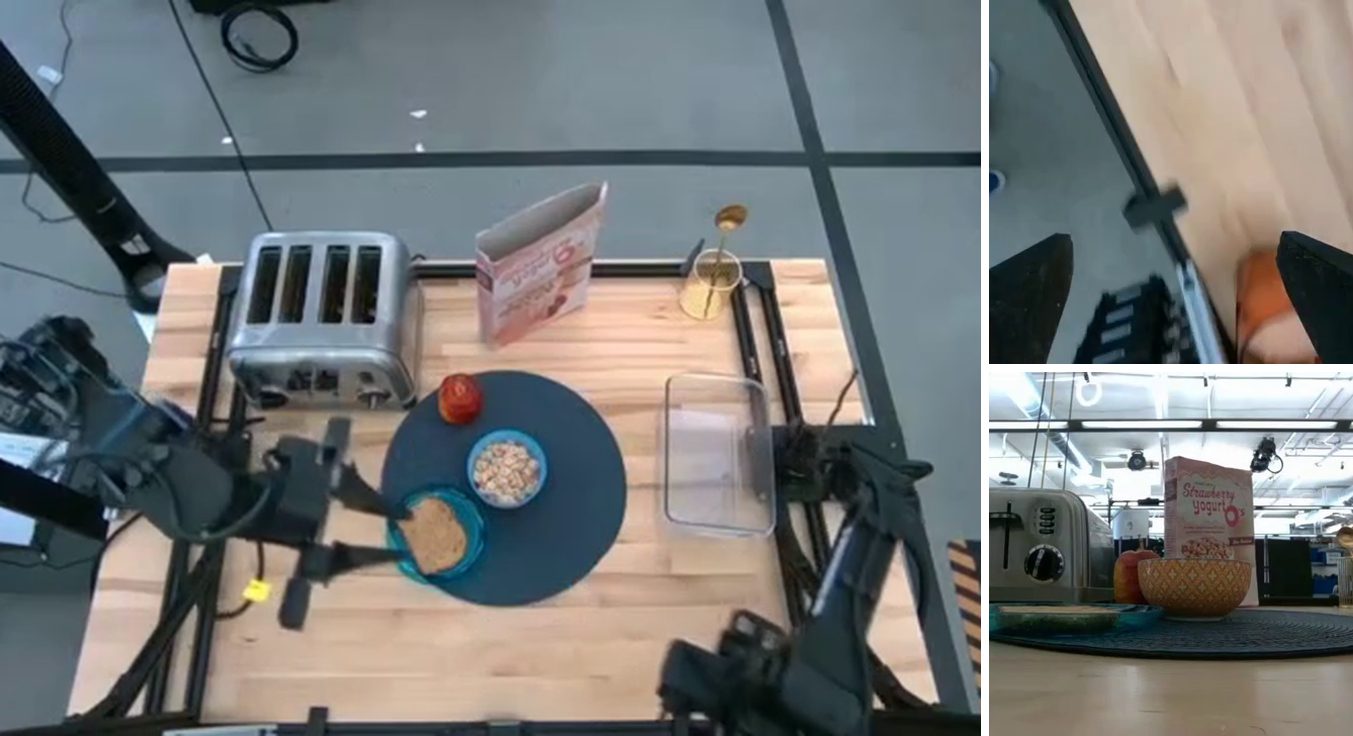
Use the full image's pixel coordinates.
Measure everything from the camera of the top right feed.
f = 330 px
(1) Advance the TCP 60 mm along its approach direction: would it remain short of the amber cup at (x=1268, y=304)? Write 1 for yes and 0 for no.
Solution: 1
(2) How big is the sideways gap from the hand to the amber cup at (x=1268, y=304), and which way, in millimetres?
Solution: It comes to 80 mm to the right.
